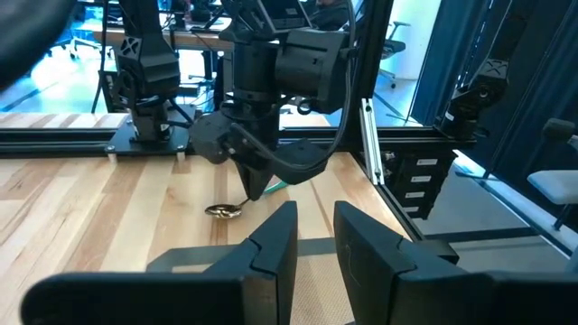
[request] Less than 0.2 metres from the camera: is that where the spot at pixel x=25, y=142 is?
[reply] No
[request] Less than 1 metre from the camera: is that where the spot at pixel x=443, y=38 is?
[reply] No
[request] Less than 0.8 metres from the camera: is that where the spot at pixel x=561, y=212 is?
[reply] No
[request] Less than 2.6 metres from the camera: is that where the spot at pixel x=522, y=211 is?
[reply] Yes
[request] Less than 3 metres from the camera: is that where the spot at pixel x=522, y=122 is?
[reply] Yes
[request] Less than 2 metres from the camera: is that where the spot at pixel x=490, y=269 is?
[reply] Yes
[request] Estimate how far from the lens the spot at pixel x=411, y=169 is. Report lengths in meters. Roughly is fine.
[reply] 0.6
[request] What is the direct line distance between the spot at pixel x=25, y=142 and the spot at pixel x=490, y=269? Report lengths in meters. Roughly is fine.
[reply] 1.8
